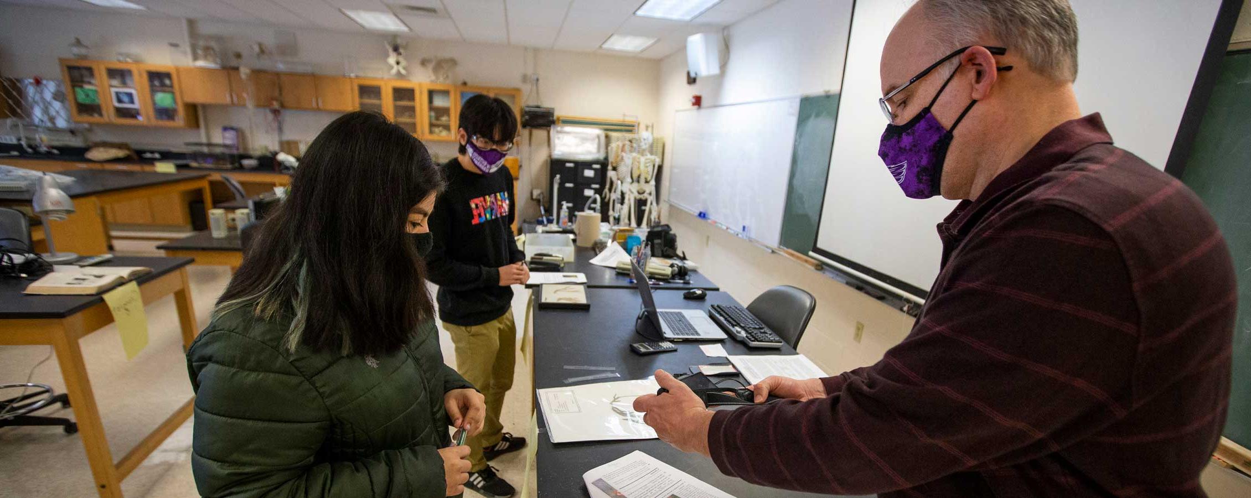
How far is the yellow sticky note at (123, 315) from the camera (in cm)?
184.6
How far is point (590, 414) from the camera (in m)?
1.240
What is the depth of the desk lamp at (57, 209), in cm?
189.6
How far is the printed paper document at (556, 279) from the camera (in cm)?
246.1
